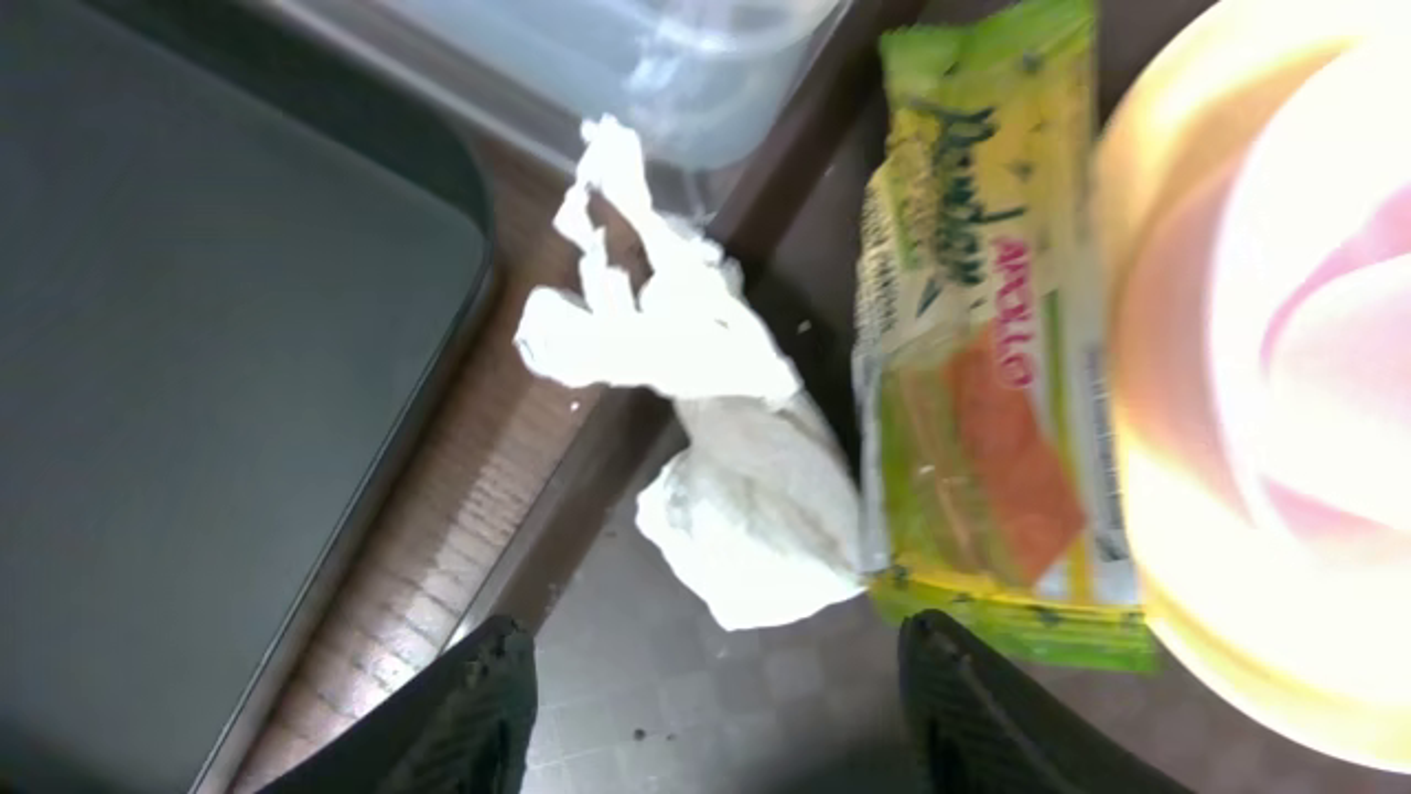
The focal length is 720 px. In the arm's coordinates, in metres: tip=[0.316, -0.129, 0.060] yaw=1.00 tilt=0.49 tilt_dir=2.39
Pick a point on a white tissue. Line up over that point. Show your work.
White tissue: at (746, 508)
Going straight down, the gripper lands at: (684, 575)
Error right in the picture ~ 0.012 m
Error up in the picture ~ 0.014 m
Picture right, in the arm's axes = (cos(yaw), sin(yaw)) = (cos(1.00), sin(1.00)) = (0.540, 0.841)
Picture up, in the arm's axes = (-sin(yaw), cos(yaw)) = (-0.841, 0.540)
Move = error right * picture right + error up * picture up = 0.012 * (0.540, 0.841) + 0.014 * (-0.841, 0.540) = (-0.005, 0.018) m
New position = tip + move = (0.316, -0.129) + (-0.005, 0.018) = (0.311, -0.111) m
Distance to move = sqrt((-0.005)**2 + 0.018**2) = 0.019 m
Lined up to begin with (within 0.02 m)? 0.019 < 0.02, so yes
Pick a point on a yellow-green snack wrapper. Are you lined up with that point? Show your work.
Yellow-green snack wrapper: at (982, 287)
Going straight down, the gripper lands at: (684, 575)
Error right in the picture ~ 0.057 m
Error up in the picture ~ 0.057 m
Picture right, in the arm's axes = (cos(yaw), sin(yaw)) = (cos(1.00), sin(1.00)) = (0.540, 0.841)
Picture up, in the arm's axes = (-sin(yaw), cos(yaw)) = (-0.841, 0.540)
Move = error right * picture right + error up * picture up = 0.057 * (0.540, 0.841) + 0.057 * (-0.841, 0.540) = (-0.017, 0.079) m
New position = tip + move = (0.316, -0.129) + (-0.017, 0.079) = (0.299, -0.050) m
Distance to move = sqrt((-0.017)**2 + 0.079**2) = 0.081 m
Lined up (within 0.02 m)? 0.081 >= 0.02, so no
